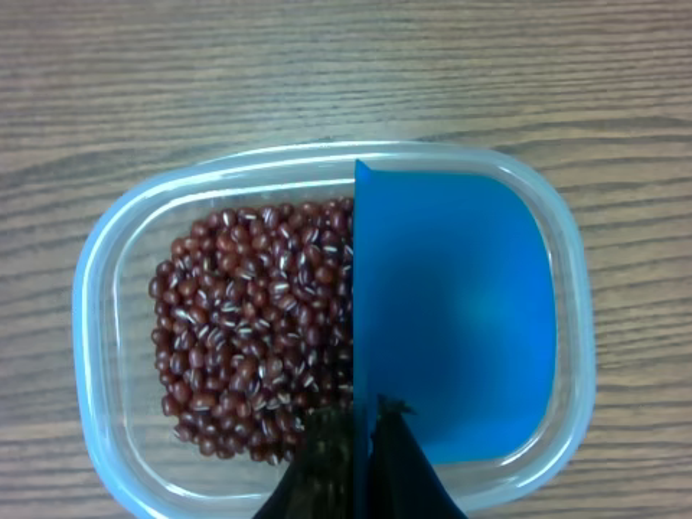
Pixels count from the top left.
1. Need depth of the surface at (169,56) from the camera.
21.5 centimeters
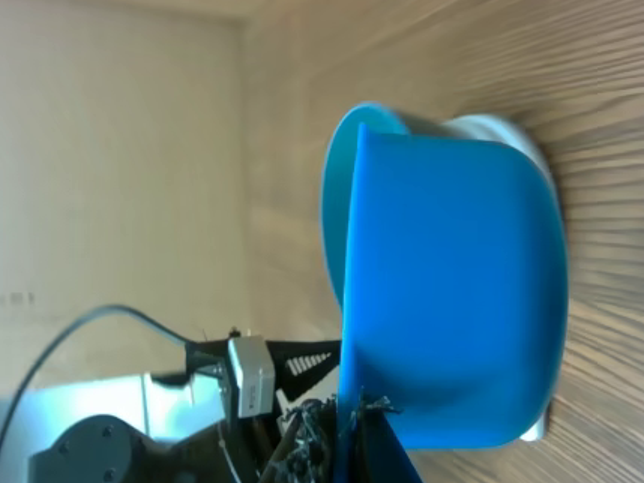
2. Need depth of the surface at (254,237) from the camera.
106.5 centimeters
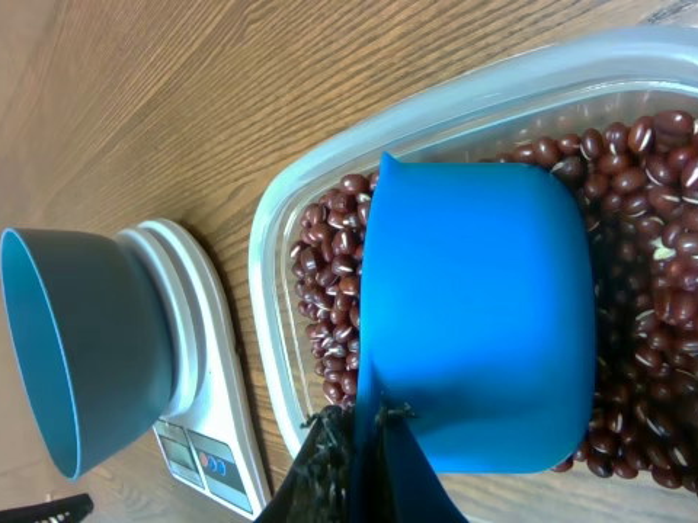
3. Need depth of the surface at (518,257) from the camera.
9.2 centimeters
